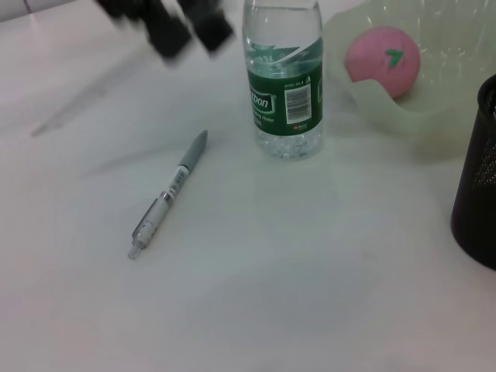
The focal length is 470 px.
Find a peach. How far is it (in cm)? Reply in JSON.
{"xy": [382, 60], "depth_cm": 41.5}
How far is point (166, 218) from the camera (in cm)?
37.3
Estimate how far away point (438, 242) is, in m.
0.326
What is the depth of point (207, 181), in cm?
39.9
